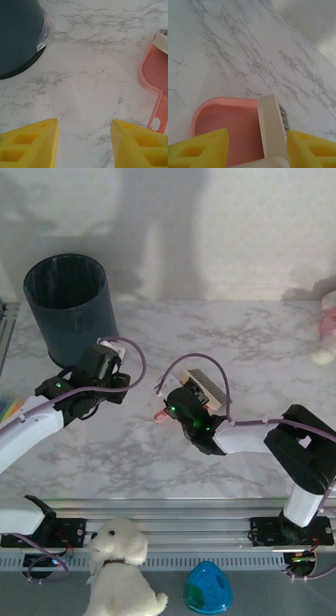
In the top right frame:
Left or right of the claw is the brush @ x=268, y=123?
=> Right.
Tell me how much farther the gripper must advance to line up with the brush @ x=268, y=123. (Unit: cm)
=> 5.5 cm.
